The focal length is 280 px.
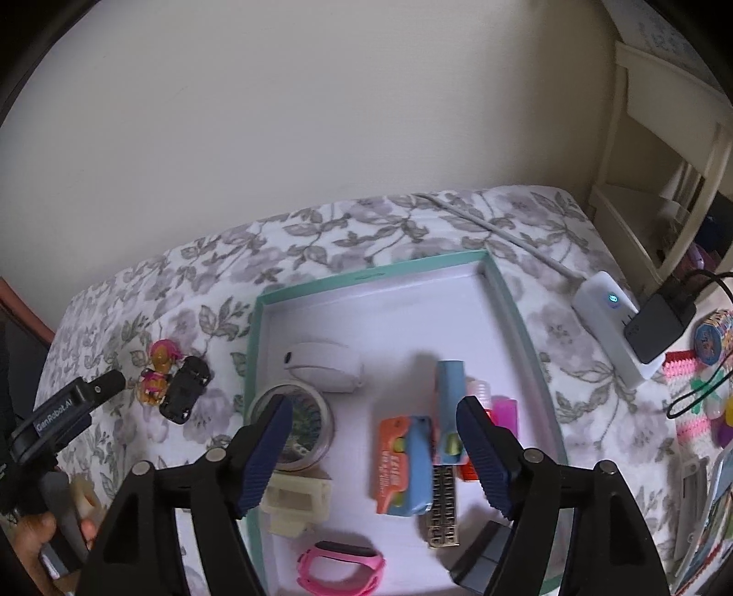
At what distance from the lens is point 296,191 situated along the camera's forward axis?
37.2cm

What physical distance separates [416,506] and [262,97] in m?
0.45

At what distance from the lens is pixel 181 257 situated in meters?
0.39

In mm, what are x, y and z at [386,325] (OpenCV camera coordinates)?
(13, 2, 254)

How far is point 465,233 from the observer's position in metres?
0.30

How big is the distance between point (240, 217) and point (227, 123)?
6.24 inches

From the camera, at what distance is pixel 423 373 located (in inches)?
8.87

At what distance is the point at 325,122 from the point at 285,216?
15.1 cm

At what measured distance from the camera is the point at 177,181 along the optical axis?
1.083ft

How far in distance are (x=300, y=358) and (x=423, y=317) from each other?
11.5 cm

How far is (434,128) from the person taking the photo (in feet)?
0.98

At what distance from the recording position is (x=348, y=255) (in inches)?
12.35

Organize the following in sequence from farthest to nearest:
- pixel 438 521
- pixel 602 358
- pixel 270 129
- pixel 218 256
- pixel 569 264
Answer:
pixel 218 256 → pixel 270 129 → pixel 569 264 → pixel 602 358 → pixel 438 521

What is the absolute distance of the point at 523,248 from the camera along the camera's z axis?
0.28 metres

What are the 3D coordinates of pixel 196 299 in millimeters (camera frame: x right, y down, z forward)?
(-233, -32, 324)

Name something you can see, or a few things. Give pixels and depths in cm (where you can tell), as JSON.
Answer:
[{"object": "teal-rimmed white tray", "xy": [516, 318], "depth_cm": 21.2}, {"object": "white power strip", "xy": [609, 312], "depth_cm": 19.2}, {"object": "round tin", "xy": [298, 422]}, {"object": "white case", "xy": [321, 362], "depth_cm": 19.5}, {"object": "orange-and-blue block", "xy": [403, 463], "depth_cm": 16.4}, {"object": "black adapter", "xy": [660, 321]}]

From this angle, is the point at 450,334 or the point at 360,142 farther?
the point at 360,142

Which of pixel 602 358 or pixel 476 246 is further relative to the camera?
pixel 476 246
